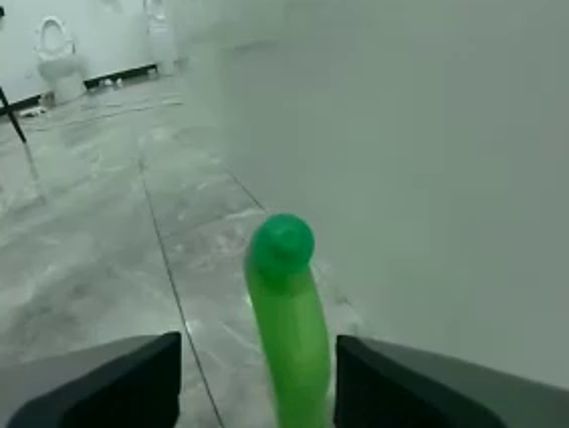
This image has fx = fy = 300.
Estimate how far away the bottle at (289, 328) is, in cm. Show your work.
Actual size ≈ 4.4 cm
Endpoints: (258, 334), (326, 323)
Apparent size = √((326 − 258)² + (334 − 323)²) = 69 px
Distance from the camera = focal length × actual size ÷ apparent size = 300 × 4.4 ÷ 69 = 19.1 cm
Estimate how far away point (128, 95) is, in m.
2.184
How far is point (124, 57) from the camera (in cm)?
322.6
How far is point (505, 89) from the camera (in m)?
0.142
